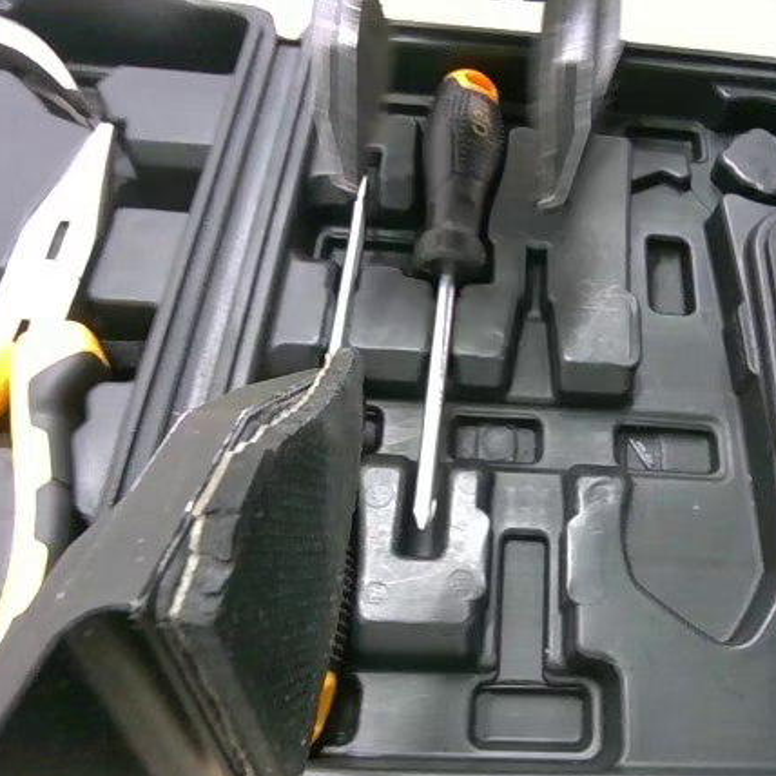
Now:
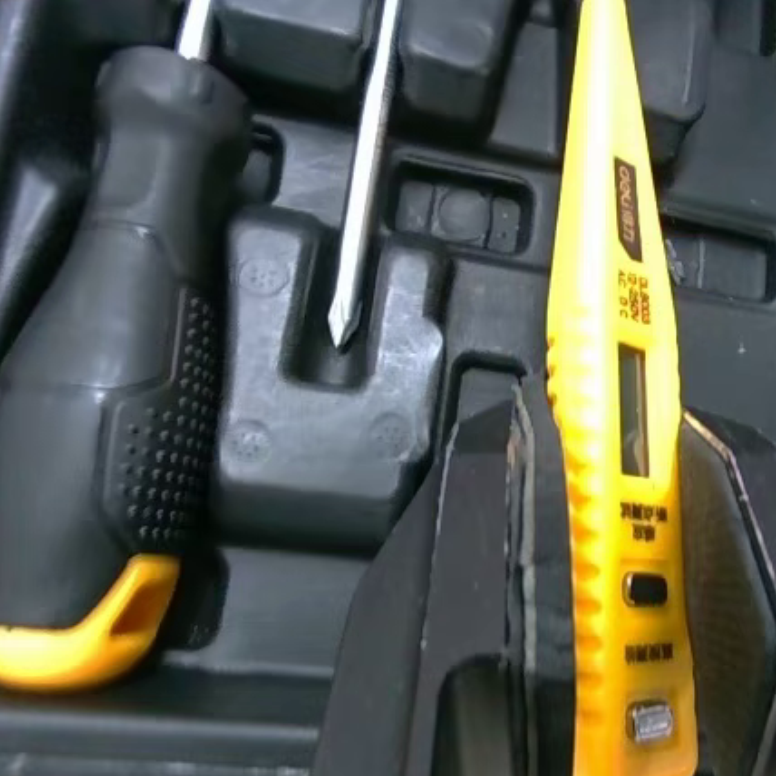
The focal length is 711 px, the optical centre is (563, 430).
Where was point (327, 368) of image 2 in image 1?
[420, 546]
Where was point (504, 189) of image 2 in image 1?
[523, 423]
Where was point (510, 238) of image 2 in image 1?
[530, 453]
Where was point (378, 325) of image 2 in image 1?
[448, 516]
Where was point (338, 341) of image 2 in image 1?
[422, 527]
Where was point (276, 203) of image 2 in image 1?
[381, 451]
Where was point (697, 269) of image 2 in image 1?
[660, 457]
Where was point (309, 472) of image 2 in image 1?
[413, 610]
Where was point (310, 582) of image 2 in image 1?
[416, 687]
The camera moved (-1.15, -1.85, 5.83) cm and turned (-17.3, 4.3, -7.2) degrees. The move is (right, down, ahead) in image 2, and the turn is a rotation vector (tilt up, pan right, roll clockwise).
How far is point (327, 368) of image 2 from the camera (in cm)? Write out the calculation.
Match in image 1: (420, 546)
Lens distortion: small
With the camera's turn undone = (420, 546) rotated by (17.3, -4.3, 7.2) degrees = (363, 308)
Disparity in y = 308 - 368 = -60 px
Pixels from centre = 308 - 430 = -122 px
Depth = (focal length × move down - pixels from centre × move ahead) / disparity = (711 × (-1.85) - (-122) × 5.83) / (-60) = (-1315.35 - (-711.26)) / (-60) = -604.09 / (-60) = 10.1 cm
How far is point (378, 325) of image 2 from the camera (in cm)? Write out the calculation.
Match in image 1: (448, 516)
Lens distortion: small
With the camera's turn undone = (448, 516) rotated by (17.3, -4.3, 7.2) degrees = (394, 280)
Disparity in y = 280 - 325 = -45 px
Pixels from centre = 280 - 430 = -150 px
Depth = (focal length × move down - pixels from centre × move ahead) / disparity = (711 × (-1.85) - (-150) × 5.83) / (-45) = (-1315.35 - (-874.5)) / (-45) = -440.85 / (-45) = 9.8 cm
